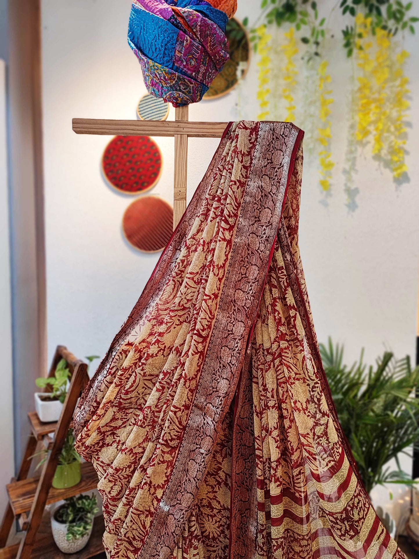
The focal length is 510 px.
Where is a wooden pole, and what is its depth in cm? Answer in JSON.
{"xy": [180, 168], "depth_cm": 120.8}
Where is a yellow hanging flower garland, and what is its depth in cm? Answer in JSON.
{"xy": [381, 95], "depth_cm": 200.7}
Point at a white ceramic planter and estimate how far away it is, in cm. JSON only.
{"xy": [62, 533], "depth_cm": 160.6}
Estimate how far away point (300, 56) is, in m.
1.991
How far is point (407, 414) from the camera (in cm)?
184.9
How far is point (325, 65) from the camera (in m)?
1.971
